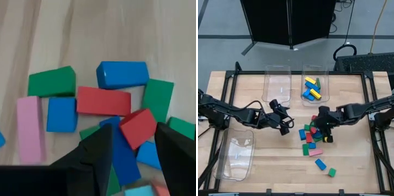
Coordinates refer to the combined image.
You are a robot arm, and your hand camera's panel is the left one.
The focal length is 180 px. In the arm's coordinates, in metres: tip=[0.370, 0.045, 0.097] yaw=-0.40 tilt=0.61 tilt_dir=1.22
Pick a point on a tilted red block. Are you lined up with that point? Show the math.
Tilted red block: at (138, 128)
Going straight down, the gripper lands at: (131, 135)
Error right in the image ≈ 0.006 m
Error up in the image ≈ 0.008 m
Image right, in the arm's axes = (cos(yaw), sin(yaw)) = (cos(-0.40), sin(-0.40)) = (0.921, -0.389)
Image up, in the arm's axes = (-sin(yaw), cos(yaw)) = (0.389, 0.921)
Move = error right × image right + error up × image up = 0.006 × (0.921, -0.389) + 0.008 × (0.389, 0.921) = (0.009, 0.005) m
Goal = tip + move = (0.370, 0.045) + (0.009, 0.005) = (0.379, 0.050) m
Length of the move = √(0.009² + 0.005²) = 0.010 m
Lined up (within 0.02 m)? 0.010 < 0.02, so yes
